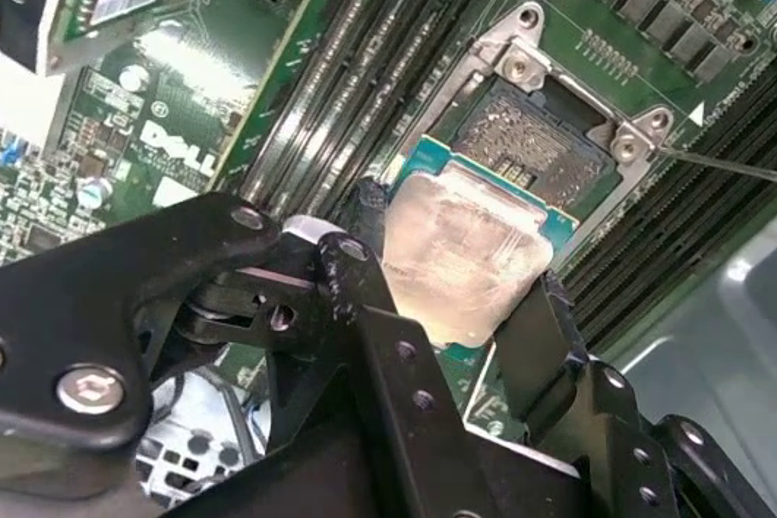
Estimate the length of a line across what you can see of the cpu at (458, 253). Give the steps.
Physical size ≈ 4.2 cm
Opposite edges: (386, 211), (526, 293)
Size in pixels = √((526 − 386)² + (293 − 211)²) = 162 px
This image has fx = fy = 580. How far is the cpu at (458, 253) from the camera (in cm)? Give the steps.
Depth = focal length × physical size / size in pixels = 580 × 4.2 / 162 = 15.0 cm
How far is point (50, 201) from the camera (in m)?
0.207
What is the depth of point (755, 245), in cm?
21.6
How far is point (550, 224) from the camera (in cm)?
14.3
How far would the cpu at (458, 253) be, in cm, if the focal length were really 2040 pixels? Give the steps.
Depth = focal length × physical size / size in pixels = 2040 × 4.2 / 162 = 52.9 cm
